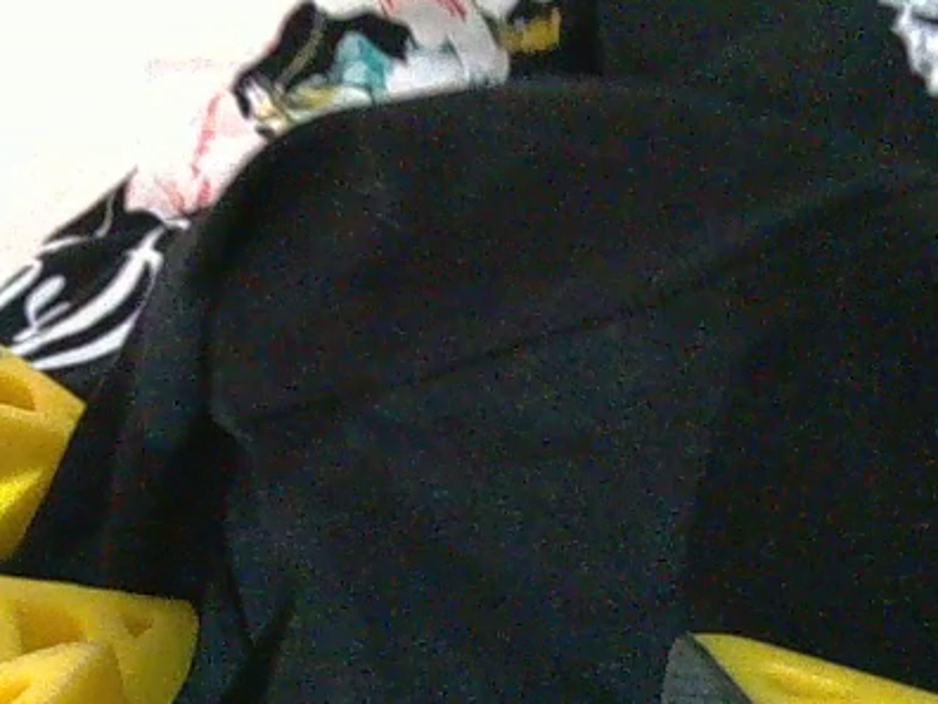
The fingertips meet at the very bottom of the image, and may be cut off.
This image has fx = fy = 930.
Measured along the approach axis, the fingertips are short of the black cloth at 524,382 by 5 centimetres.
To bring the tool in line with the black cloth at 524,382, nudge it right.
